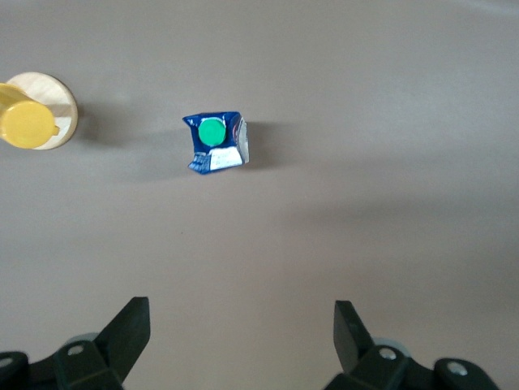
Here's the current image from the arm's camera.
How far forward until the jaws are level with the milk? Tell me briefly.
21.7 cm in the pointing direction.
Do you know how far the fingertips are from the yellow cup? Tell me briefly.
42.5 cm, roughly.
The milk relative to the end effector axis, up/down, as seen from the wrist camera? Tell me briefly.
10.9 cm up.
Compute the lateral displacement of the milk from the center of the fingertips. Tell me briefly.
It's 4.5 cm left.
